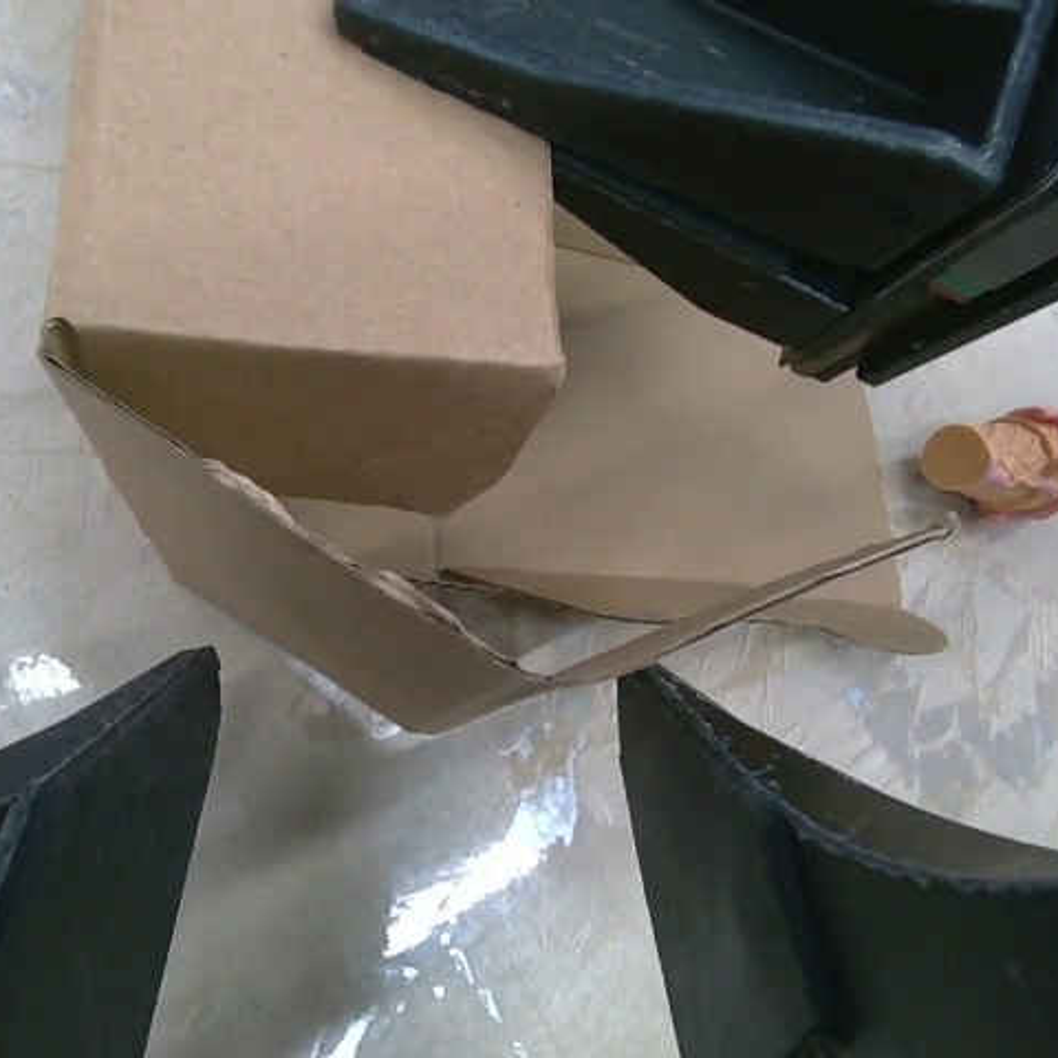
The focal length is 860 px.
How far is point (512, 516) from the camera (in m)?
0.219
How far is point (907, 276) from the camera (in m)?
0.111
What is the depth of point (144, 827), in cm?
11.3
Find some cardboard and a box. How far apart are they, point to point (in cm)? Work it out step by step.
Cardboard: pixel (265, 181), depth ≈ 10.3 cm
Box: pixel (314, 406), depth ≈ 11.1 cm
Difference across the image ≈ 2.6 cm
Depth difference = 11.1 - 10.3 = 0.8 cm
Distance = sqrt(difference across the image^2 + depth difference^2) = sqrt(2.6^2 + 0.8^2) = 2.7 cm
